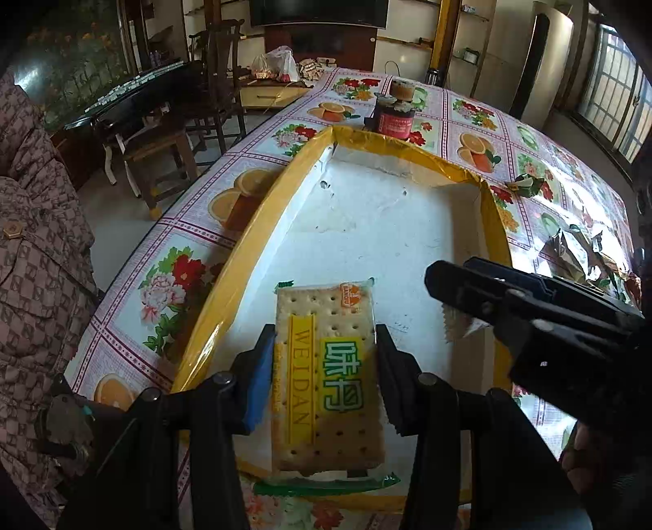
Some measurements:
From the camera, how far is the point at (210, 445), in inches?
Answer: 1.8 inches
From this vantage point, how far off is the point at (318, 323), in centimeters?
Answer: 10.8 centimeters
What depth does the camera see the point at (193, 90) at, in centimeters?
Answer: 112.4 centimeters
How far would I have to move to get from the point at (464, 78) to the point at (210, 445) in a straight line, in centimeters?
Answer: 239.1 centimeters
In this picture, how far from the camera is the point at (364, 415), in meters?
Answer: 0.085 meters
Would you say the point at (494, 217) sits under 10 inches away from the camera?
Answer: yes
